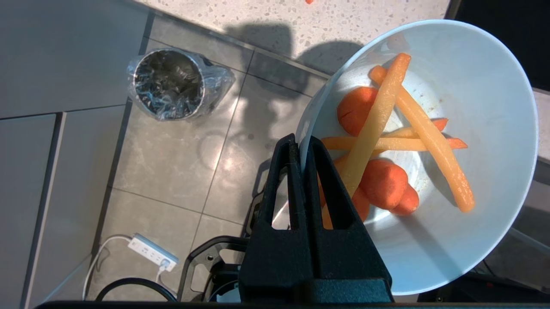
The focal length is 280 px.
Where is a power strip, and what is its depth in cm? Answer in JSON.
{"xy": [152, 255], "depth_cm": 115.3}
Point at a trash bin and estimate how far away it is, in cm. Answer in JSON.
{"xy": [169, 84], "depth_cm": 80.1}
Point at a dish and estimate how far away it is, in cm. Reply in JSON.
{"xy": [485, 77], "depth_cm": 13.8}
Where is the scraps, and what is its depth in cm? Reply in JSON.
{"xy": [386, 142], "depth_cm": 15.2}
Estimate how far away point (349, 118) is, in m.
0.158
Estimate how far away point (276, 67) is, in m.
1.037
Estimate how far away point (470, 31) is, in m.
0.119
